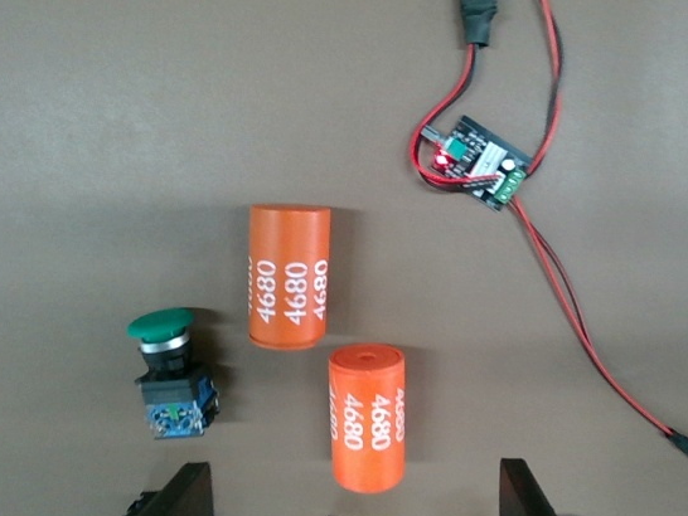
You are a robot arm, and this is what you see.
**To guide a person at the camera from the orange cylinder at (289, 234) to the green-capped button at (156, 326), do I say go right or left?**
left

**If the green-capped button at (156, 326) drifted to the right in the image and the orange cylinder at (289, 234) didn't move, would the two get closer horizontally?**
yes

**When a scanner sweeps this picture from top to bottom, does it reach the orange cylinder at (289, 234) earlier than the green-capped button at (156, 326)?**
yes

